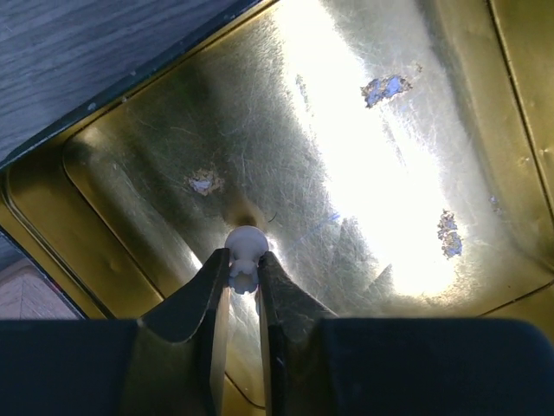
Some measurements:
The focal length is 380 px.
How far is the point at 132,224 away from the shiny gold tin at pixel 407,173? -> about 11.8 centimetres
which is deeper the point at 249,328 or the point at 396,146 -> the point at 249,328
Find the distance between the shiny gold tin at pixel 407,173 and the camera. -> about 16.0 centimetres
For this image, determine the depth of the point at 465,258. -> about 17.7 centimetres
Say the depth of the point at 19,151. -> about 9.7 centimetres
